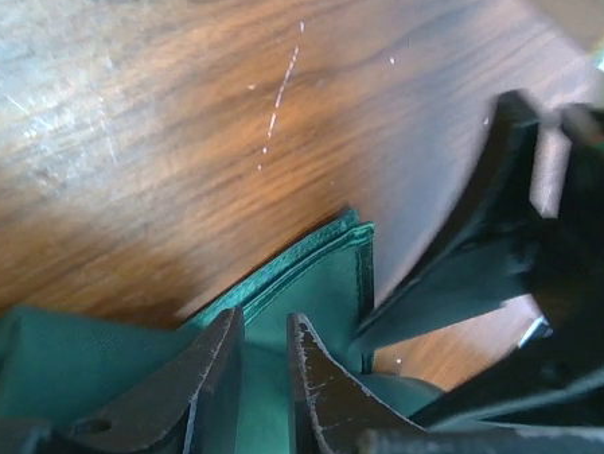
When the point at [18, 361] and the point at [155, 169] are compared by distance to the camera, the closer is the point at [18, 361].
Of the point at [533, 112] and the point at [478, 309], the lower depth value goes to the point at [533, 112].
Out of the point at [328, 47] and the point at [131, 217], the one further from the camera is the point at [328, 47].
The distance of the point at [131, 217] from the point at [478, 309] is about 0.161 m.
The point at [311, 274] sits 0.195 m from the camera.
